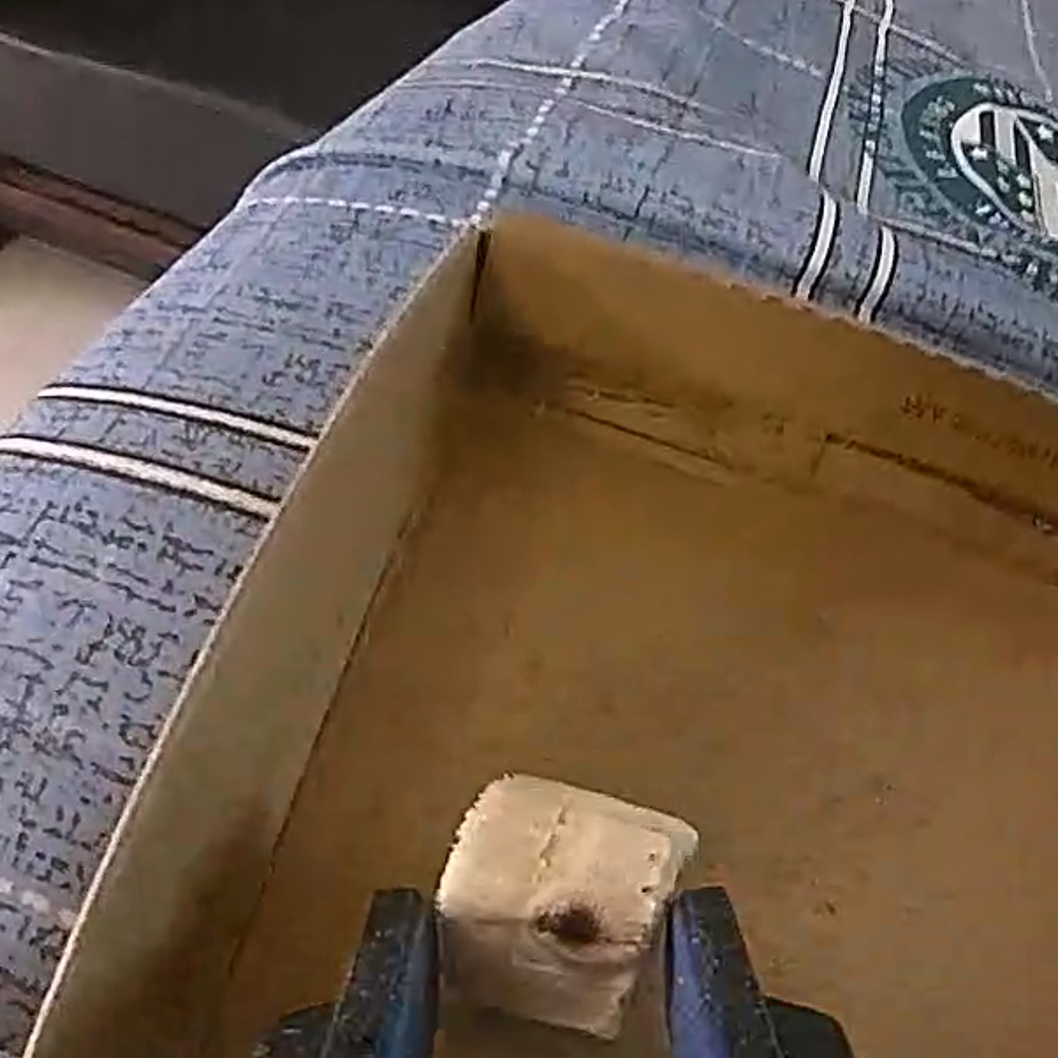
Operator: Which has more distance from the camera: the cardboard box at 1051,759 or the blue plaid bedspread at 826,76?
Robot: the blue plaid bedspread
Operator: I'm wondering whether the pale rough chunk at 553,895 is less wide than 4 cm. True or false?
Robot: true
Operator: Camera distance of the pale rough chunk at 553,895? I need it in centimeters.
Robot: 11.3 cm
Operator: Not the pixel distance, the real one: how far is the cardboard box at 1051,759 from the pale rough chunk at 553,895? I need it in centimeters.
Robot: 10.7 cm
